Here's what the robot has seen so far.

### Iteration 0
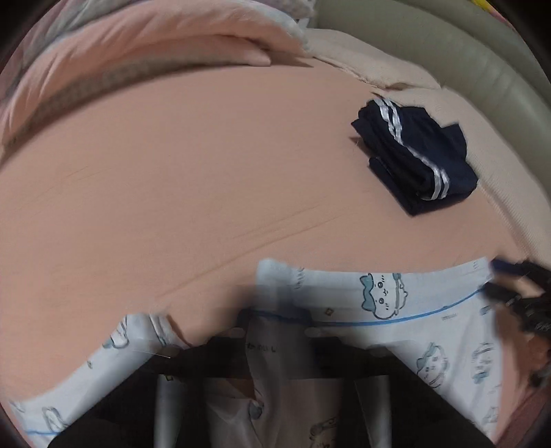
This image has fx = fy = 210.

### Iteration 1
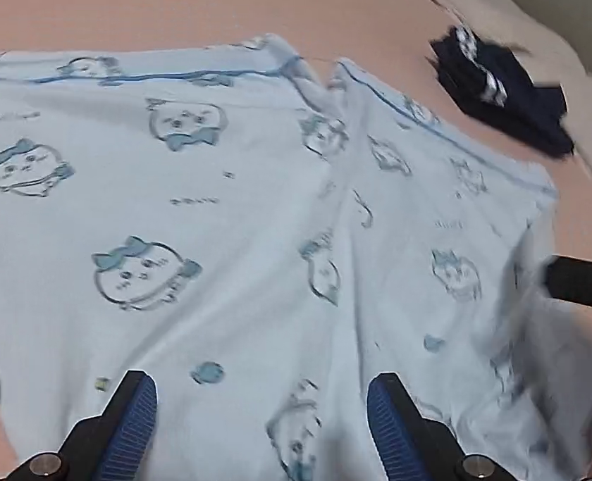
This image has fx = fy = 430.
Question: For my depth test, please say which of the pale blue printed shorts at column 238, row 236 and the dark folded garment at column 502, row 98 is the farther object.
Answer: The dark folded garment

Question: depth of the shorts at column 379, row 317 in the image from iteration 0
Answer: 11.2 centimetres

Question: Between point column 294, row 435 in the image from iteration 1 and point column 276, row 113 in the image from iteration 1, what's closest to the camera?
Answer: Point column 294, row 435 in the image from iteration 1

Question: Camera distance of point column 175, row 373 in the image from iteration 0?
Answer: 6.9 centimetres

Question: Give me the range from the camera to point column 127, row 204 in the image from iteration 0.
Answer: 13.7 centimetres

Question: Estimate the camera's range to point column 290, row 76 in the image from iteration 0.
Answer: 29.6 centimetres

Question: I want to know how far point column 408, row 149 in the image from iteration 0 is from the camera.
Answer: 14.0 centimetres

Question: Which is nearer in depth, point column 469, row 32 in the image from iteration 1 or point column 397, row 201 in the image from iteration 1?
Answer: Point column 397, row 201 in the image from iteration 1

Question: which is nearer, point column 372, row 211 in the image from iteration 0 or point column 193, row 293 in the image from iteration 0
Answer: Point column 193, row 293 in the image from iteration 0

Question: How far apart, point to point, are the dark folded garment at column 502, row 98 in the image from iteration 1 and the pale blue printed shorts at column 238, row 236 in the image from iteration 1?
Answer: 35.4 centimetres

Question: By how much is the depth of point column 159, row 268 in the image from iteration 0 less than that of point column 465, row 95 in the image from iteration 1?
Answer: 30.1 centimetres

